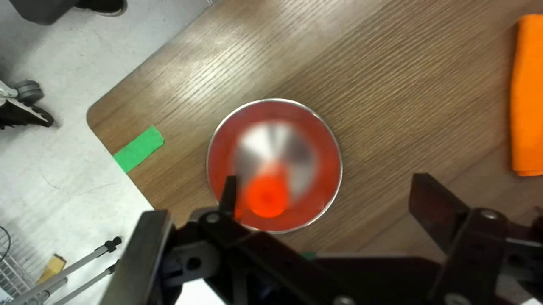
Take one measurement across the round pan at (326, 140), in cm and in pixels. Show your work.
Physical size ~ 14.0 cm
Opposite edges: (225, 117), (324, 212)
Size in pixels = sqrt((324 - 225)**2 + (212 - 117)**2) = 137 px
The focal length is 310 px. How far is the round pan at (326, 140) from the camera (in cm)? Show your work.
Distance from the camera = focal length * physical size / size in pixels = 310 * 14.0 / 137 = 31.7 cm
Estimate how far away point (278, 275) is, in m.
0.080
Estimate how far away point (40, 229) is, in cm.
112.9
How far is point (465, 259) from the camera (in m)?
0.087
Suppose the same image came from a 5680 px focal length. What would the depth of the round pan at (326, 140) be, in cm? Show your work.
Distance from the camera = focal length * physical size / size in pixels = 5680 * 14.0 / 137 = 580.4 cm
